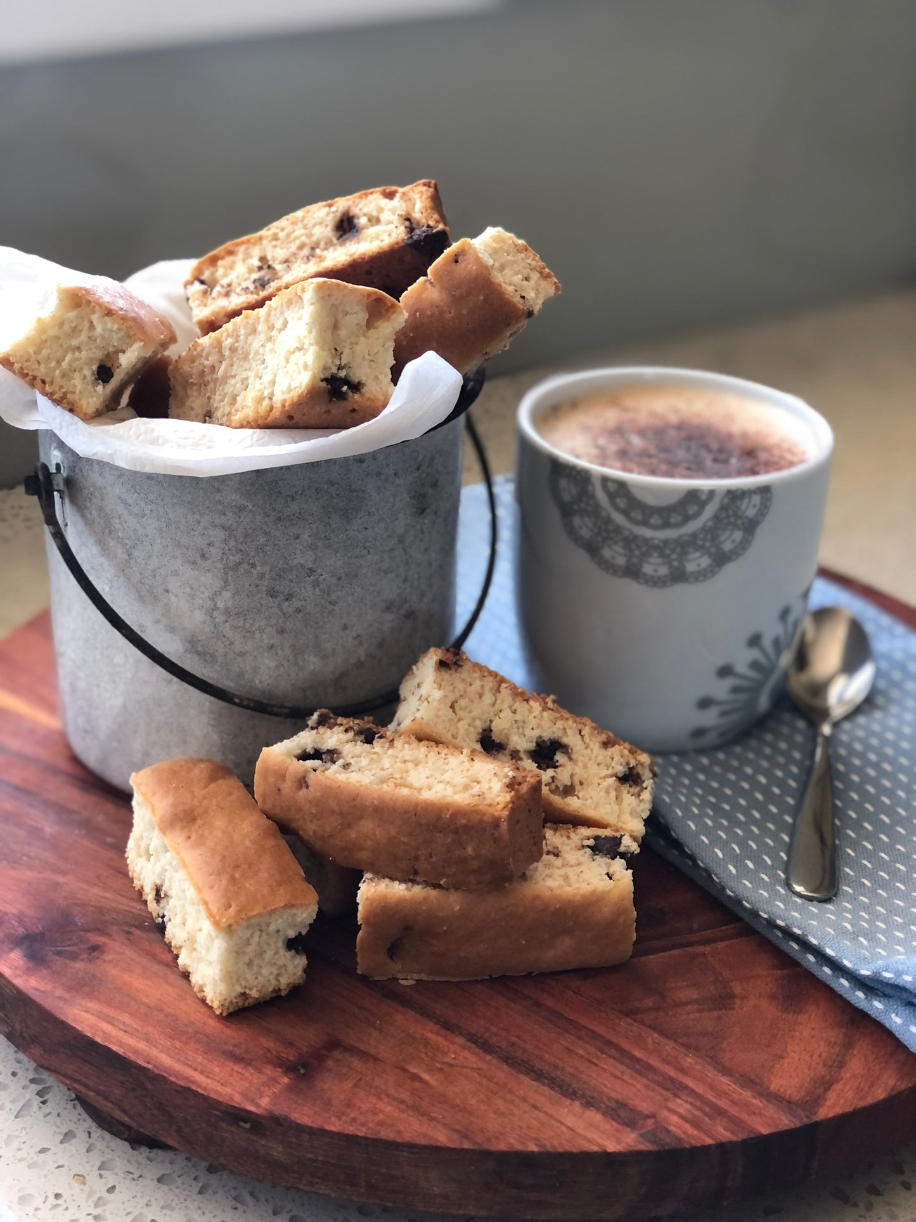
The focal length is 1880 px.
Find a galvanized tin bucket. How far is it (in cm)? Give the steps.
Location: (242, 595)
Opposite edges: (59, 650), (454, 529)
Span in the image = √((454 - 59)² + (650 - 529)²) = 413 px
Real span ≈ 10.7 cm
Distance from the camera = focal length · real span / span in the image = 1880 · 10.7 / 413 = 48.7 cm
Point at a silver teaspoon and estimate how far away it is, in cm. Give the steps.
Location: (825, 705)
Opposite edges: (807, 898), (837, 607)
Span in the image = √((837 - 807)² + (898 - 607)²) = 293 px
Real span ≈ 8.7 cm
Distance from the camera = focal length · real span / span in the image = 1880 · 8.7 / 293 = 55.8 cm
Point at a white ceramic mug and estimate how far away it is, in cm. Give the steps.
Location: (664, 576)
Opposite edges: (641, 367), (682, 748)
Span in the image = √((682 - 641)² + (748 - 367)²) = 383 px
Real span ≈ 10.6 cm
Distance from the camera = focal length · real span / span in the image = 1880 · 10.6 / 383 = 52.0 cm
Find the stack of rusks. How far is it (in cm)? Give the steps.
Location: (402, 843)
Opposite edges: (131, 876), (651, 803)
Span in the image = √((651 - 131)² + (876 - 803)²) = 525 px
Real span ≈ 12.5 cm
Distance from the camera = focal length · real span / span in the image = 1880 · 12.5 / 525 = 44.8 cm
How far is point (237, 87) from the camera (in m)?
0.741
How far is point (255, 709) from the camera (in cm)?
48.5
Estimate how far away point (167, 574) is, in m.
0.475
